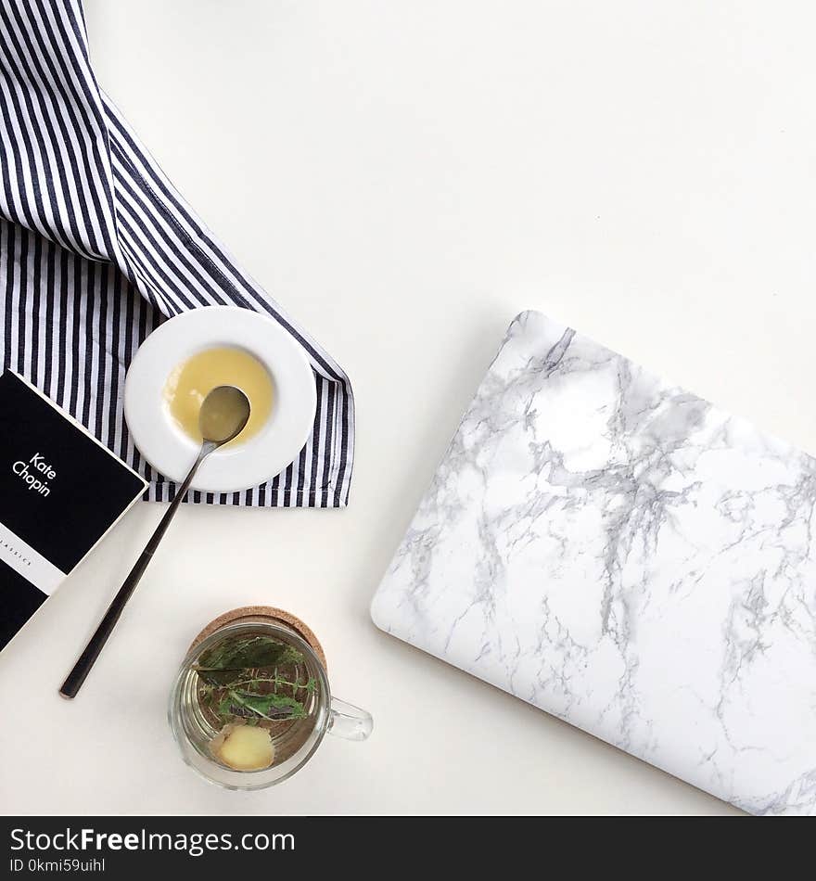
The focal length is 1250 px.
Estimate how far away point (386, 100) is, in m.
0.798
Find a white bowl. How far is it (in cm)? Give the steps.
Location: (237, 454)
Endpoints: (124, 388), (315, 408)
Size in pixels = √((315 − 124)² + (408 − 388)²) = 192 px
Real size ≈ 11.7 cm
Depth = focal length × real size / size in pixels = 1250 × 11.7 / 192 = 76.2 cm
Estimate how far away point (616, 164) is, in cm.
80.3
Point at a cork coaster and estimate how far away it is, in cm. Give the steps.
Location: (270, 617)
Endpoints: (211, 620), (316, 637)
Size in pixels = √((316 − 211)² + (637 − 620)²) = 106 px
Real size ≈ 6.6 cm
Depth = focal length × real size / size in pixels = 1250 × 6.6 / 106 = 77.8 cm
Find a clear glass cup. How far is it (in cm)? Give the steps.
Location: (279, 727)
Endpoints: (170, 705), (370, 716)
Size in pixels = √((370 − 170)² + (716 − 705)²) = 200 px
Real size ≈ 11.9 cm
Depth = focal length × real size / size in pixels = 1250 × 11.9 / 200 = 74.4 cm
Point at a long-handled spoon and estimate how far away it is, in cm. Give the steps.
Location: (215, 433)
Endpoints: (68, 695), (237, 389)
Size in pixels = √((237 − 68)² + (695 − 389)²) = 350 px
Real size ≈ 21.3 cm
Depth = focal length × real size / size in pixels = 1250 × 21.3 / 350 = 76.1 cm
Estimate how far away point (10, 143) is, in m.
0.749
